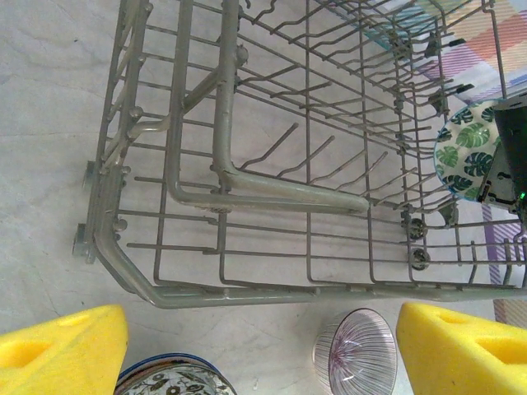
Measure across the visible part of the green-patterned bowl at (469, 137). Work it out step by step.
Actual span ≈ 11.4 cm
Opposite edges: (450, 190), (481, 102)
Apparent span = √((481 - 450)² + (190 - 102)²) = 93 px
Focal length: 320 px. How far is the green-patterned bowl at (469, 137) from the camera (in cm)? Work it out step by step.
Distance = focal length · actual span / apparent span = 320 · 11.4 / 93 = 39.2 cm
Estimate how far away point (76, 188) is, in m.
0.272
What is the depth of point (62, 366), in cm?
6.5
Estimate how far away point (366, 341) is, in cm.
39.3
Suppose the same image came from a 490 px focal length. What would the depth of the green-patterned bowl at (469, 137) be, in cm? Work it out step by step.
Distance = focal length · actual span / apparent span = 490 · 11.4 / 93 = 60.1 cm
